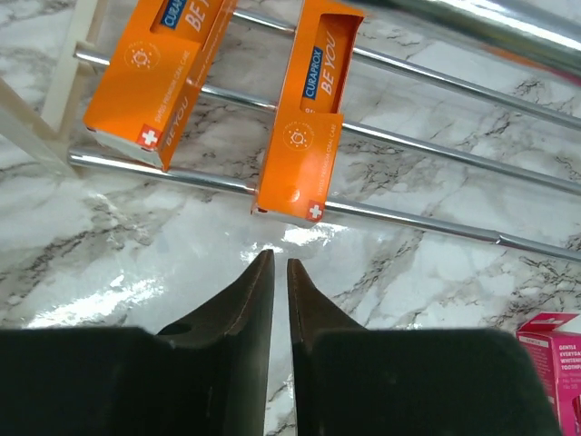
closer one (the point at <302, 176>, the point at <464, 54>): point at <302, 176>
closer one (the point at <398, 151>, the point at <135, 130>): point at <135, 130>
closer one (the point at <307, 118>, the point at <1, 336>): point at <1, 336>
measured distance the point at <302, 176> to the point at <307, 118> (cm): 3.1
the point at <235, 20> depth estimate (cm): 25.7
